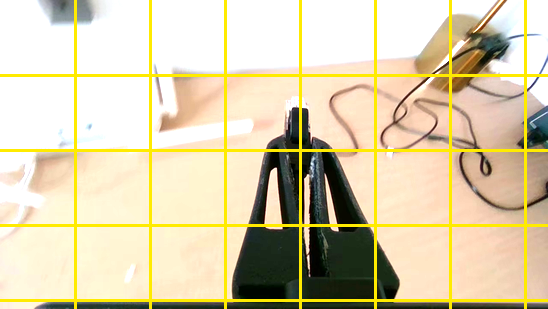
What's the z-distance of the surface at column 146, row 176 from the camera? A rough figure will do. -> I'd say 15 inches.
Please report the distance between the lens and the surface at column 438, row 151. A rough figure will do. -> 20 inches or so.
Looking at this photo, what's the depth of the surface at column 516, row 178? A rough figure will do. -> Estimated at 20 inches.
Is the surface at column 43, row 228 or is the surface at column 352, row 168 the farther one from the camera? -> The surface at column 352, row 168 is further away.
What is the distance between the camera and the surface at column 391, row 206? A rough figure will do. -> Depth: 17 inches.
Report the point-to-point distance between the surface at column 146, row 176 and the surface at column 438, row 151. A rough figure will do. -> It's about 19 inches.
